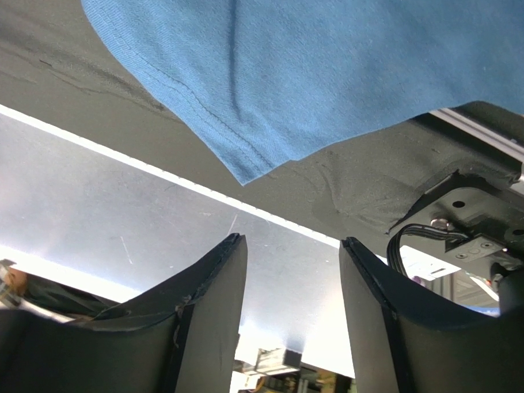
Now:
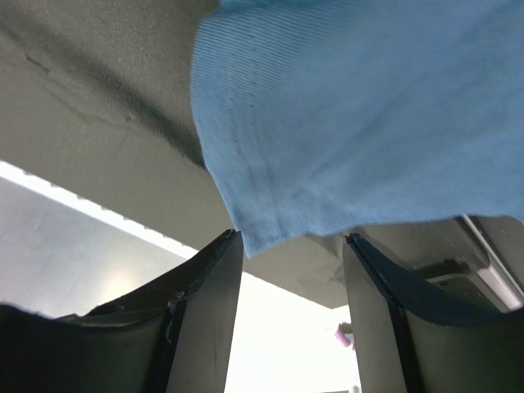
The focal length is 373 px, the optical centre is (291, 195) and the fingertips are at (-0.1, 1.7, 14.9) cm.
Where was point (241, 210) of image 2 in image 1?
[213, 140]
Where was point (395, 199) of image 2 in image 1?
[336, 109]
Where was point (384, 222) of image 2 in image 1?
[349, 138]
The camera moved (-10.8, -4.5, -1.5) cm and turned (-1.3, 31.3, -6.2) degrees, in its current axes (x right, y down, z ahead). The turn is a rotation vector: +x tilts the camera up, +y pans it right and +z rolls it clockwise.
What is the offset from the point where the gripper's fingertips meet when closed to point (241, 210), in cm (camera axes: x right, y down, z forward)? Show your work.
Match in image 1: (213, 140)
Lens distortion: small
Without the rotation = (213, 140) rotated by (1.3, -31.3, 6.2) degrees = (-48, 87)
Shift in x = -48 - 241 = -289 px
Pixels from centre = -48 - 291 = -339 px
Depth = (focal length * move right - pixels from centre * move ahead) / shift = (373 * (-10.8) - (-339) * (-1.5)) / (-289) = (-4028.4 - 508.5) / (-289) = -4536.9 / (-289) = 15.7 cm
Right of the camera = (x - centre x) * depth / focal length = (241 - 291) * 15.7 / 373 = -2.1 cm
Down from the camera = (y - centre y) * depth / focal length = (210 - 195) * 15.7 / 373 = 0.6 cm
Offset = (right, down, depth) - fingertips = (-2.1, 0.6, 15.7) - (-0.1, 1.7, 14.9) = (-2.0, -1.1, 0.8) cm
Between the fingers? maybe
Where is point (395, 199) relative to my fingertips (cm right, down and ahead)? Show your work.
Match in image 1: (336, 109)
Lens distortion: small
Without the rotation = (336, 109) rotated by (1.3, -31.3, 6.2) degrees = (133, 86)
Shift in x = 133 - 395 = -262 px
Pixels from centre = 133 - 291 = -158 px
Depth = (focal length * move right - pixels from centre * move ahead) / shift = (373 * (-10.8) - (-158) * (-1.5)) / (-262) = (-4028.4 - 237) / (-262) = -4265.4 / (-262) = 16.3 cm
Right of the camera = (x - centre x) * depth / focal length = (395 - 291) * 16.3 / 373 = 4.5 cm
Down from the camera = (y - centre y) * depth / focal length = (199 - 195) * 16.3 / 373 = 0.2 cm
Offset = (right, down, depth) - fingertips = (4.5, 0.2, 16.3) - (-0.1, 1.7, 14.9) = (4.6, -1.5, 1.4) cm
Between the fingers? no
